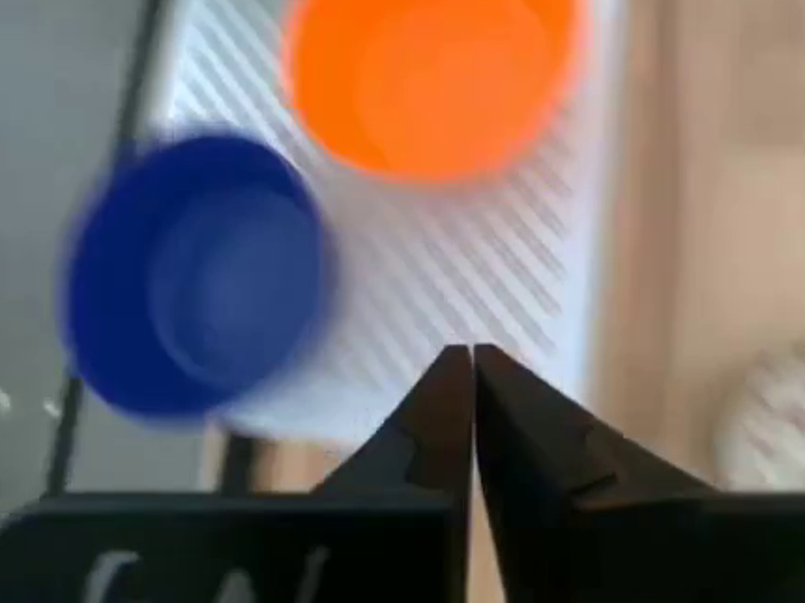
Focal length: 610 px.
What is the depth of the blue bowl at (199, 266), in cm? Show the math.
True span ≈ 11.1 cm
Edges: (127, 171), (255, 385)
Apparent span = √((255 − 127)² + (385 − 171)²) = 249 px
Depth = focal length × true span / apparent span = 610 × 11.1 / 249 = 27.2 cm
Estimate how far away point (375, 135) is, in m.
0.266
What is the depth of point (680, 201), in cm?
37.6
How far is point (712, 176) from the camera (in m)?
0.373
